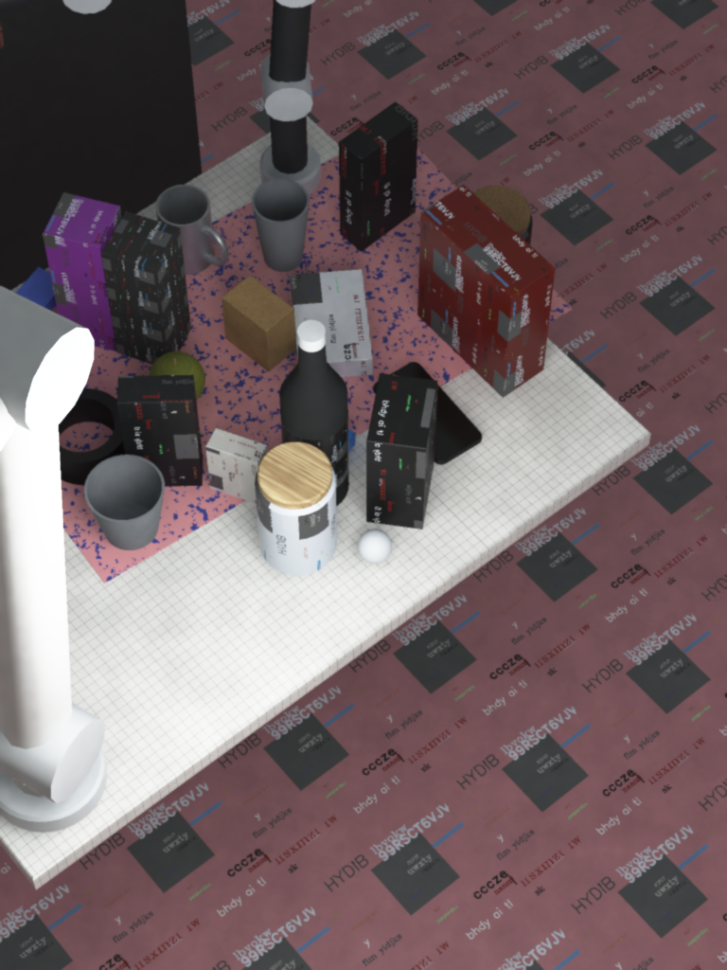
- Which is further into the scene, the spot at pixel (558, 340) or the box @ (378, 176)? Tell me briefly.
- Probably the spot at pixel (558, 340).
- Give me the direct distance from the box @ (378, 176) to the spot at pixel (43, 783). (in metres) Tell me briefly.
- Estimated: 0.88 m.
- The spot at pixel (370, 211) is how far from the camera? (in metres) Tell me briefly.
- Looks like 2.73 m.
